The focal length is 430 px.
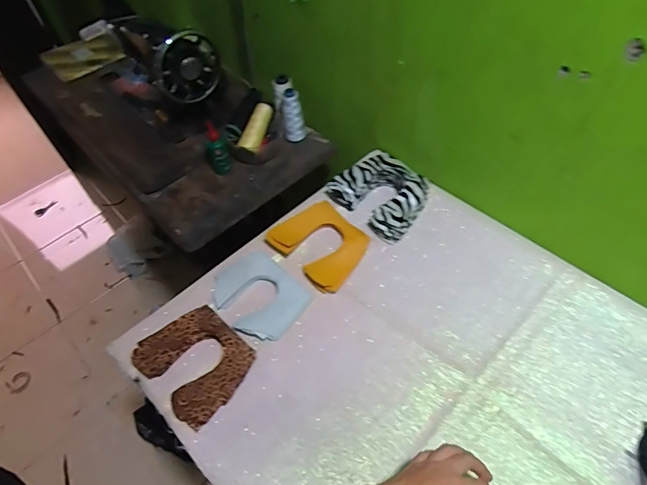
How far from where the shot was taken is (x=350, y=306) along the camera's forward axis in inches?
27.04

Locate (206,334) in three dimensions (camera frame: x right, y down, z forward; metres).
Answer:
(-0.180, 0.141, 0.654)

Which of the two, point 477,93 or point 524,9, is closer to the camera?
point 524,9

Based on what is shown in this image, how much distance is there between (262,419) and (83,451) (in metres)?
1.050

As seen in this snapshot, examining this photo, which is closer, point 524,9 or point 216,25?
point 524,9

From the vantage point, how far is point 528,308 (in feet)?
2.147

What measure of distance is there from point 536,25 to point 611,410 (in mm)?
509

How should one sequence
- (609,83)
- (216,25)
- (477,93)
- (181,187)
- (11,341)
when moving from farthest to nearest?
1. (11,341)
2. (216,25)
3. (181,187)
4. (477,93)
5. (609,83)

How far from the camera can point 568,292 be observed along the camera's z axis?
669mm

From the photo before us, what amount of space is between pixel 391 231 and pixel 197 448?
1.442 ft

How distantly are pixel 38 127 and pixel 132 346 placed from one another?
1.602 m

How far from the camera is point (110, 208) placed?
1.999m

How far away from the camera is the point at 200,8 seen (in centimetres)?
115.4

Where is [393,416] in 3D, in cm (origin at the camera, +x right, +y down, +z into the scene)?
(9.4, 23.4, 57.5)

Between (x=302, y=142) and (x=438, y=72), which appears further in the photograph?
(x=302, y=142)

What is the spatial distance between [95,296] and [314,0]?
4.511ft

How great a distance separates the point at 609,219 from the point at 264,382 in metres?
0.560

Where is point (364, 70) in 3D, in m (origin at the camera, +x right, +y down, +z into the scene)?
(0.083, -0.341, 0.850)

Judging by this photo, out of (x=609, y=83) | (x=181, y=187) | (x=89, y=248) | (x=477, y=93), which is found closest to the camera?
(x=609, y=83)

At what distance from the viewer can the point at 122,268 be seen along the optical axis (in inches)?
65.15

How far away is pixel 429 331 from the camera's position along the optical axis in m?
0.650

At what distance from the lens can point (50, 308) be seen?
5.425 feet

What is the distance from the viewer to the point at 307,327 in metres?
0.668
